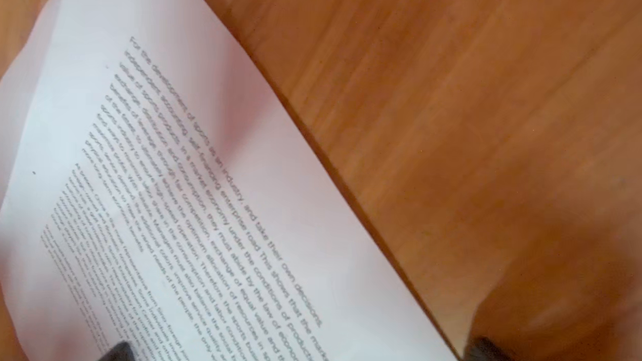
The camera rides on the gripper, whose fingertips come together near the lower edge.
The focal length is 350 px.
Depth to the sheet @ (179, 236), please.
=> Somewhere near 15.2 cm.
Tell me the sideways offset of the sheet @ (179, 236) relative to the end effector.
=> That's 5.3 cm to the left.
